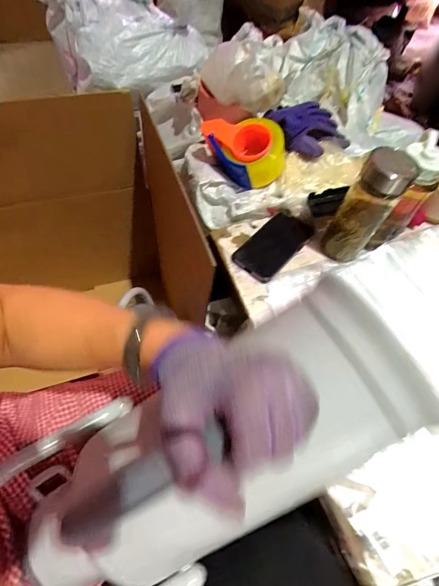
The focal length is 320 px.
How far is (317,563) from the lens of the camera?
375 millimetres

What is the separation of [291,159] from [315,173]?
0.055m

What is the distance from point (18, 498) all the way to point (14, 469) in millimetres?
78

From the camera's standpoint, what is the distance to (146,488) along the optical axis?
0.210m

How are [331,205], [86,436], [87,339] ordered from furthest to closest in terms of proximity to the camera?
[331,205], [86,436], [87,339]

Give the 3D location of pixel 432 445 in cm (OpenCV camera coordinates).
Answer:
(28.3, 20.2, 42.9)

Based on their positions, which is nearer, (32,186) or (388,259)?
(388,259)

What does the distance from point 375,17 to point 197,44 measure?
174.8cm

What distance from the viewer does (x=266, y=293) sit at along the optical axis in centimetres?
55.4

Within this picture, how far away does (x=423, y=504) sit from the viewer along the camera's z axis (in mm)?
407

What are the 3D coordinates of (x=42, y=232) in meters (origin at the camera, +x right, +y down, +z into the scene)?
(-0.507, -0.175, 0.929)

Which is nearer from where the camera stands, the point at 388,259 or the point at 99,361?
the point at 99,361

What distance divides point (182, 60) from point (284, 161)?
1.593ft

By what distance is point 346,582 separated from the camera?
1.188 ft

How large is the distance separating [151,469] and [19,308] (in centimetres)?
19.9

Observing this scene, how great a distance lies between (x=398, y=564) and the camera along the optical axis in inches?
14.73

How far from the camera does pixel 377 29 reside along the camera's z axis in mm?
1964

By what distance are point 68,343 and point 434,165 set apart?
53.3 centimetres

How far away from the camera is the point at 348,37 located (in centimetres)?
98.7

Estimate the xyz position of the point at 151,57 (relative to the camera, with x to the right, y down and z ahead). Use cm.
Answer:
(-17.3, -60.1, 82.8)

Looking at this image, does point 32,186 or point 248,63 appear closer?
point 248,63

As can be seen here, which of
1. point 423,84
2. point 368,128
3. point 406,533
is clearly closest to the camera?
point 406,533

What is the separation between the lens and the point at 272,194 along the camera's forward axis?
2.092ft
